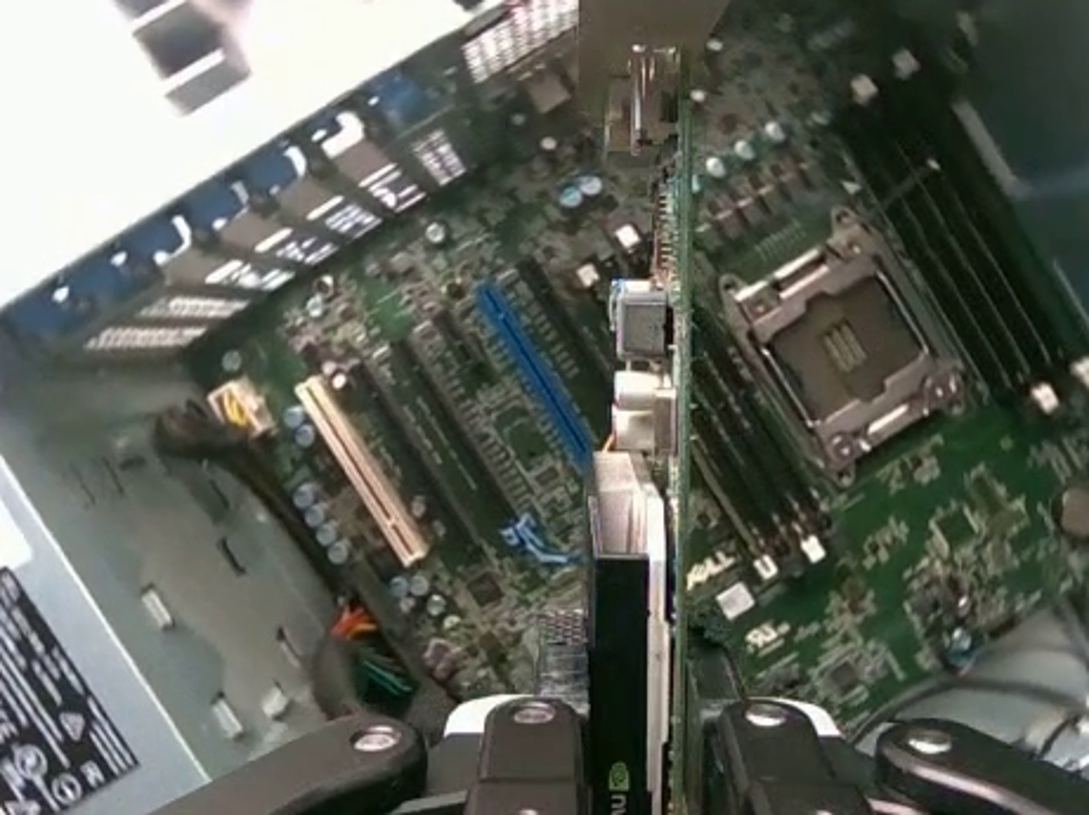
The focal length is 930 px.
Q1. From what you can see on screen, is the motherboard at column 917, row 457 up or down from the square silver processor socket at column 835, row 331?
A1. down

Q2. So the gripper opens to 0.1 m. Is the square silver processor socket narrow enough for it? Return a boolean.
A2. true

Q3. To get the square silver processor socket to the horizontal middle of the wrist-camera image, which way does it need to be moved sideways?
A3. left

